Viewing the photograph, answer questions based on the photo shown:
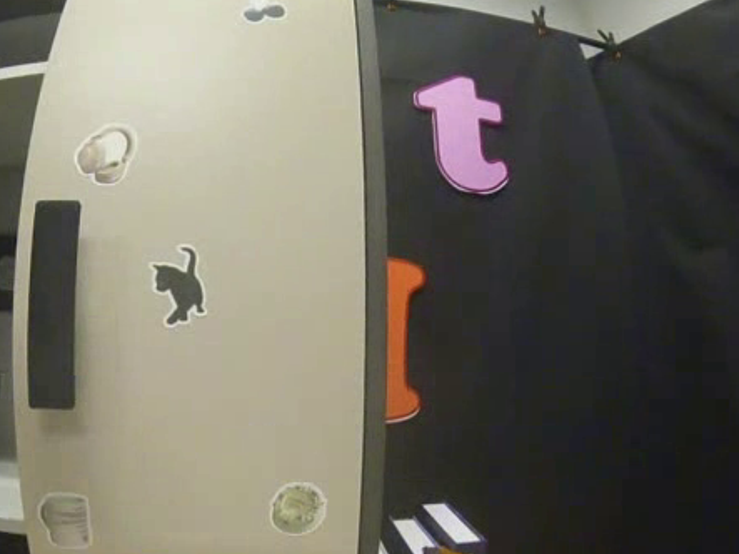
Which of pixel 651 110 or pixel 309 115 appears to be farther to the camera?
pixel 651 110

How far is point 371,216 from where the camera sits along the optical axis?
0.417 m

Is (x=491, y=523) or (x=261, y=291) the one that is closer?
(x=261, y=291)

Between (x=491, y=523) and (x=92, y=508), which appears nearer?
(x=92, y=508)

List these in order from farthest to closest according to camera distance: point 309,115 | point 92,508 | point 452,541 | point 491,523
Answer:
point 491,523, point 452,541, point 309,115, point 92,508

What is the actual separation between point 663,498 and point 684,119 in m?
0.945

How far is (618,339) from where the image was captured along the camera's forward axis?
3.623ft

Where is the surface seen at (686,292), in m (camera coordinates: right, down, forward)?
(0.694, 0.013, 1.016)

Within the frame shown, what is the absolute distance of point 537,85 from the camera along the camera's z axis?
1.204m

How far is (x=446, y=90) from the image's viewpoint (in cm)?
114.2

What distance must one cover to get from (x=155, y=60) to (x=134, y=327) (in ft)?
0.794

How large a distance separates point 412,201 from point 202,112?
2.332ft

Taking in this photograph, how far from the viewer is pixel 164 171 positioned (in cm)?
36.1

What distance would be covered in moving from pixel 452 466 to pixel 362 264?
71.8 cm

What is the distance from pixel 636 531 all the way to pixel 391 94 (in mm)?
1218

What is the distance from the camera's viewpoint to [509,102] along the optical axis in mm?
1179

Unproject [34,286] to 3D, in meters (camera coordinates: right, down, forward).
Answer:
(-0.210, 0.001, 0.288)

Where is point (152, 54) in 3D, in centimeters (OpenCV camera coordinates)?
(-16.3, -21.1, 37.1)

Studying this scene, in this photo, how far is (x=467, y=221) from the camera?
1.080 metres

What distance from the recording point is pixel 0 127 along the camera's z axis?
52.6cm

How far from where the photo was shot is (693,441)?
92.7cm

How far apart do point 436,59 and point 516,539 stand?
1216mm

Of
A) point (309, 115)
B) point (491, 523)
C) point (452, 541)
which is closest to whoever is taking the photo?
point (309, 115)
